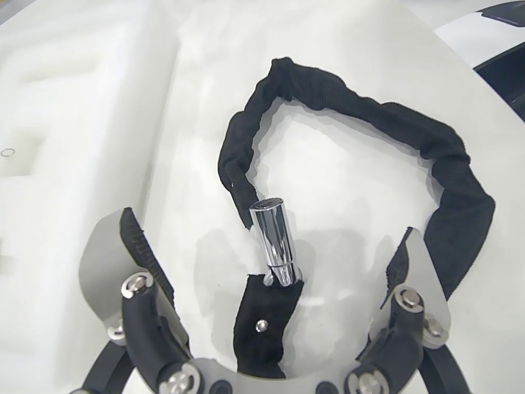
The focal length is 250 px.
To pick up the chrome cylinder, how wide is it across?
1.7 centimetres.
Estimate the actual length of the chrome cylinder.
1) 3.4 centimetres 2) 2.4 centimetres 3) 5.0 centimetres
3)
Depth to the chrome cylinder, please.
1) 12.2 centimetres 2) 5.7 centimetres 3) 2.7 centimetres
1)
